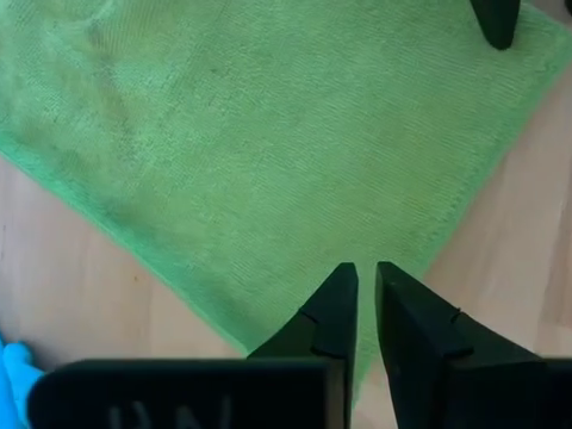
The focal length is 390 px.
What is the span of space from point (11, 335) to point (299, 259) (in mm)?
199

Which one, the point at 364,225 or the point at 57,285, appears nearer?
the point at 364,225

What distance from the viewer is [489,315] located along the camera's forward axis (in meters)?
0.154

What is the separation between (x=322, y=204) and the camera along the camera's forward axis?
18.2cm

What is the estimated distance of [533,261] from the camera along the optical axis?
0.486 ft

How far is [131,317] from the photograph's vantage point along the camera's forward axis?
0.223 metres

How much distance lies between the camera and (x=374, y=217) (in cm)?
17.2

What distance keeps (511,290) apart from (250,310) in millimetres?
121

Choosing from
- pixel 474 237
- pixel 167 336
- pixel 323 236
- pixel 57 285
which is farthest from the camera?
pixel 57 285

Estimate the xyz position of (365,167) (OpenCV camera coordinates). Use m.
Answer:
(0.037, -0.021, 0.174)

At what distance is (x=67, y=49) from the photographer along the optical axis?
24.2 centimetres

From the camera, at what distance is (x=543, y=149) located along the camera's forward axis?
14.7 centimetres

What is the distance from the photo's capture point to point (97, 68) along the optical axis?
23.3 centimetres

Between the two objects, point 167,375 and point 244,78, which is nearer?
point 167,375

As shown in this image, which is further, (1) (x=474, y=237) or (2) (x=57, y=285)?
(2) (x=57, y=285)

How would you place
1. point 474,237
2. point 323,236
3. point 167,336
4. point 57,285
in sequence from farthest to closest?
point 57,285, point 167,336, point 323,236, point 474,237

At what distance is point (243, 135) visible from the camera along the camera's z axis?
19.7 centimetres

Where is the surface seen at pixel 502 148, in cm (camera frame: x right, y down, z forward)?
(9.1, -2.8, 15.3)

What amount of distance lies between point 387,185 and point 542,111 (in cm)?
7.0

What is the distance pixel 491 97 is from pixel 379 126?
0.049m

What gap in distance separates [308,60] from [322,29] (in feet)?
0.052

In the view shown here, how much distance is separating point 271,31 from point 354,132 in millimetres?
67

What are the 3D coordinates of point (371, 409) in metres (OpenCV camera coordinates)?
(0.039, 0.089, 0.172)
